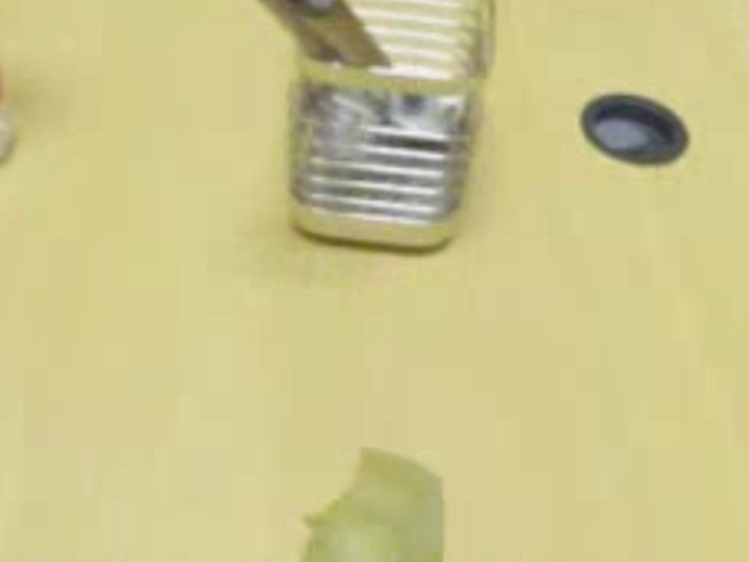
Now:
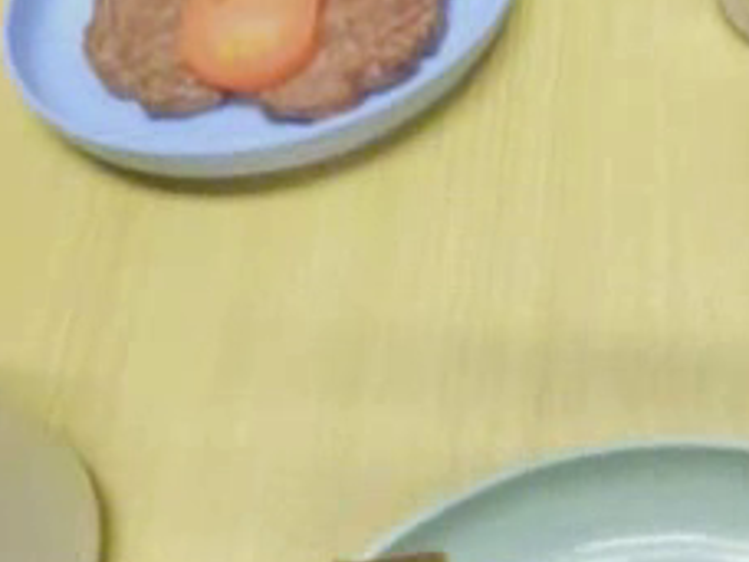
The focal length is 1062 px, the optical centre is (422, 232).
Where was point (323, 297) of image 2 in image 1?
out of view
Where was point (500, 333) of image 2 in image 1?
out of view
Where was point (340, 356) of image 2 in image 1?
out of view
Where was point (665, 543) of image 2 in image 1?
out of view
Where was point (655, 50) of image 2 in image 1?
out of view
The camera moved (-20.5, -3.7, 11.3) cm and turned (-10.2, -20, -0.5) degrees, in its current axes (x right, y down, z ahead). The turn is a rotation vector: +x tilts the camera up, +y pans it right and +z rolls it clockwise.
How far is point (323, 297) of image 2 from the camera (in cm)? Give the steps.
Match in image 1: out of view, so can't triangulate
Estimated depth ≈ 33.5 cm
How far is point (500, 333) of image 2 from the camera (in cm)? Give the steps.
Match in image 1: out of view, so can't triangulate
Estimated depth ≈ 32.0 cm
